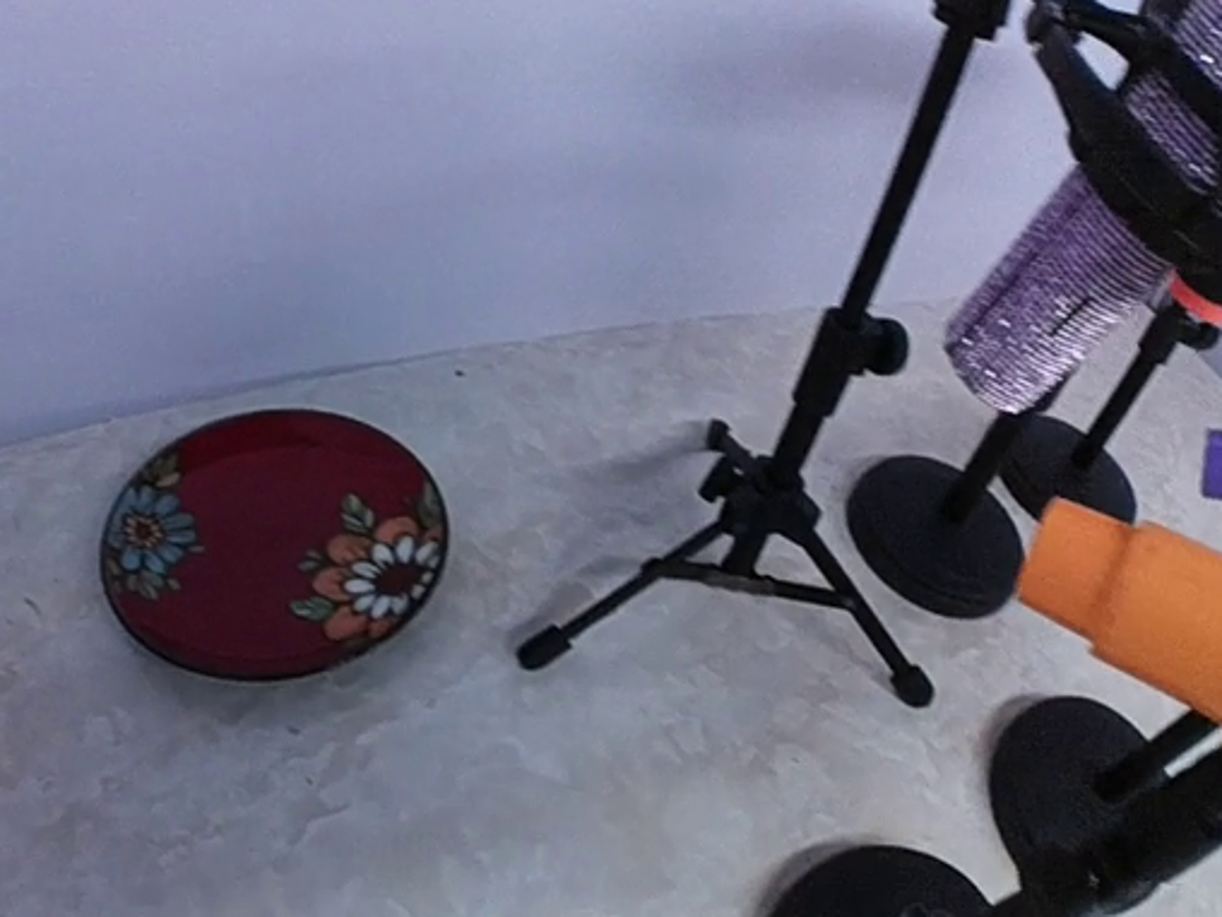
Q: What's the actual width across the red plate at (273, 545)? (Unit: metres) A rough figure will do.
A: 0.16 metres
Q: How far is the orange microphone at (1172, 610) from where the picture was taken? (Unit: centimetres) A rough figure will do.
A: 13 centimetres
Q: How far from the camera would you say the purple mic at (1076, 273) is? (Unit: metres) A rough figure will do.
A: 0.18 metres
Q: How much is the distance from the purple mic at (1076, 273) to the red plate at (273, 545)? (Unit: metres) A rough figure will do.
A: 0.33 metres
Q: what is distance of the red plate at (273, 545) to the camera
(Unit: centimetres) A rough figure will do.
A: 38 centimetres
